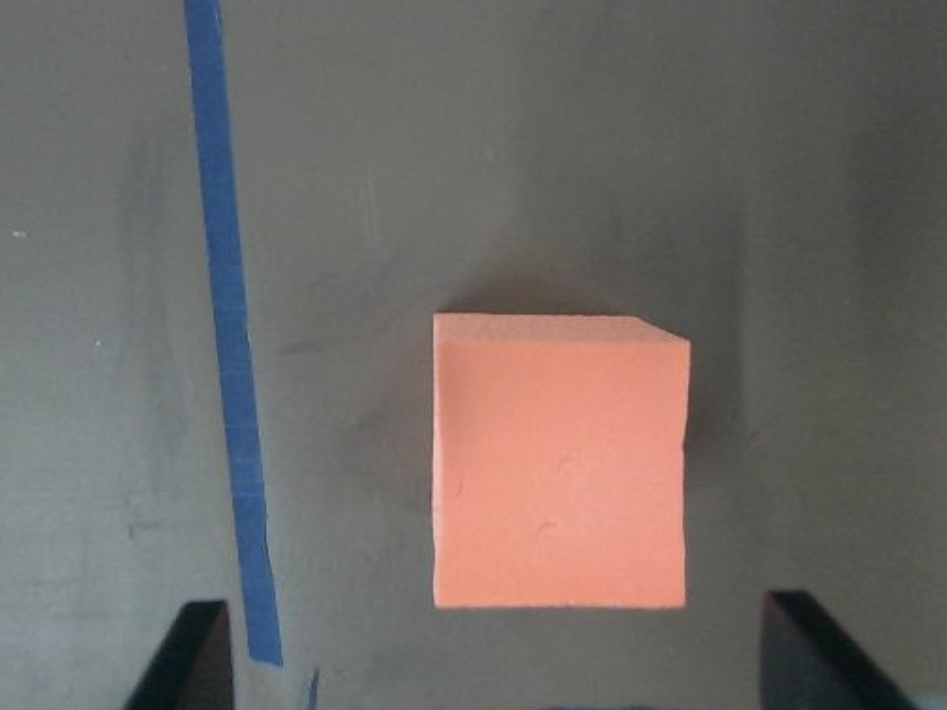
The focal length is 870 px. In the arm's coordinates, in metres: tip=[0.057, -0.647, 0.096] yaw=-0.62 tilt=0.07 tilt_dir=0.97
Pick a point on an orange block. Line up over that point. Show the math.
Orange block: pixel (557, 504)
Spot straight below the gripper: (479, 547)
Offset right in the picture ~ 0.019 m
Offset up in the picture ~ 0.010 m
Picture right, in the arm's axes = (cos(yaw), sin(yaw)) = (cos(-0.62), sin(-0.62)) = (0.814, -0.581)
Picture up, in the arm's axes = (-sin(yaw), cos(yaw)) = (0.581, 0.814)
Move = offset right * picture right + offset up * picture up = 0.019 * (0.814, -0.581) + 0.010 * (0.581, 0.814) = (0.021, -0.003) m
Goal = tip + move = (0.057, -0.647) + (0.021, -0.003) = (0.078, -0.650) m
Length of the move = sqrt(0.021**2 + (-0.003)**2) = 0.021 m
Lined up already (within 0.02 m)? 0.021 >= 0.02, so no
